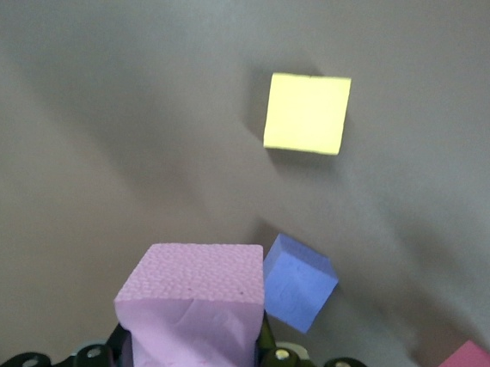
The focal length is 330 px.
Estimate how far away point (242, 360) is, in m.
0.130
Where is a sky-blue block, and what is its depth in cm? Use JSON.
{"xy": [299, 275], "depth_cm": 30.2}
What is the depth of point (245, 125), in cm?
33.8
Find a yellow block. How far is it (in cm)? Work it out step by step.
Location: (307, 105)
Edge pixels: (268, 108), (343, 117)
Apparent span = √((343 − 268)² + (117 − 108)²) = 76 px
Actual span ≈ 6.1 cm
Depth = focal length × actual span / apparent span = 330 × 6.1 / 76 = 26.5 cm
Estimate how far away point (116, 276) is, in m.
0.399
